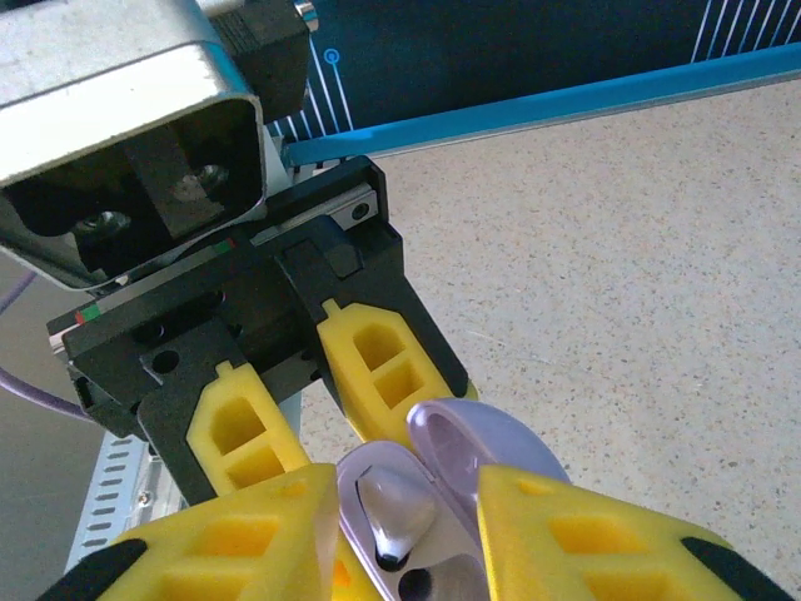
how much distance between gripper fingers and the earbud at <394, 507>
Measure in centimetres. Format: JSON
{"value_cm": 0.5}
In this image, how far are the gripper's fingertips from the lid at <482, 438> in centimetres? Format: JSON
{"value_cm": 1.7}
